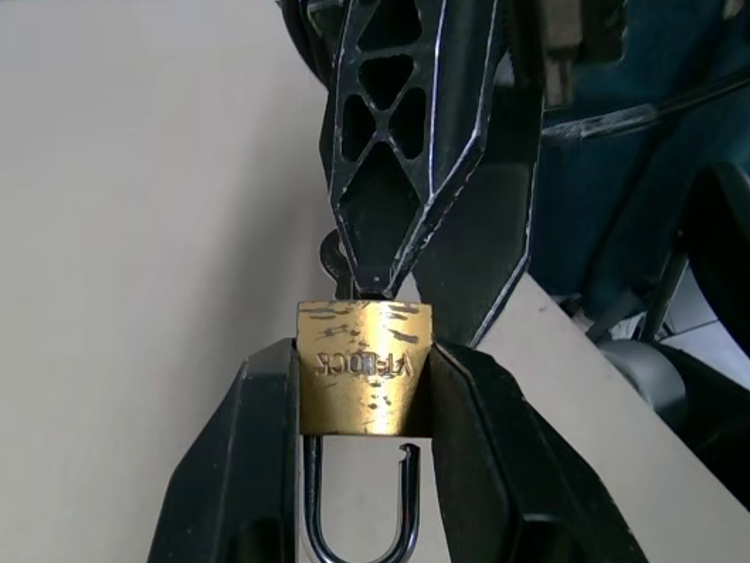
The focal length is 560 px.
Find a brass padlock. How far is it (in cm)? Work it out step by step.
Location: (362, 349)
Edge pixels: (364, 301), (364, 434)
Apparent size = 434 − 301 = 133 px
Actual size ≈ 2.1 cm
Depth = focal length × actual size / apparent size = 560 × 2.1 / 133 = 8.8 cm
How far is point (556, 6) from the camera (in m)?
0.100
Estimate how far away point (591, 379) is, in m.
0.252
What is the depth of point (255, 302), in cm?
26.8
